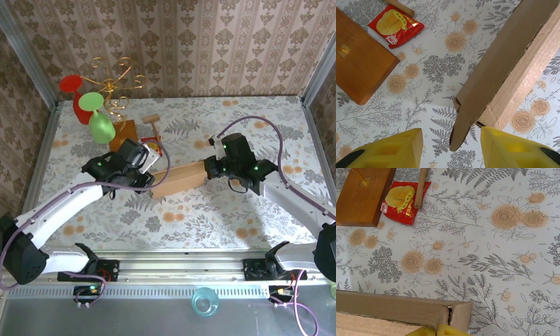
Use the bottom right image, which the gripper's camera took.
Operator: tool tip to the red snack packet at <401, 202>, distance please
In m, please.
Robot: roughly 0.286 metres
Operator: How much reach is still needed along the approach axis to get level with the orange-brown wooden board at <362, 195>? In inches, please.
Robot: roughly 12.9 inches
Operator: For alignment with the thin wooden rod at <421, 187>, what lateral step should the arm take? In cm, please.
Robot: 2.4 centimetres to the left
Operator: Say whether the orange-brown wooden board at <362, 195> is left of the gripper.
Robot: yes
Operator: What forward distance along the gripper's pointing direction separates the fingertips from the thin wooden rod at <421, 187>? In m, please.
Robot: roughly 0.286 metres
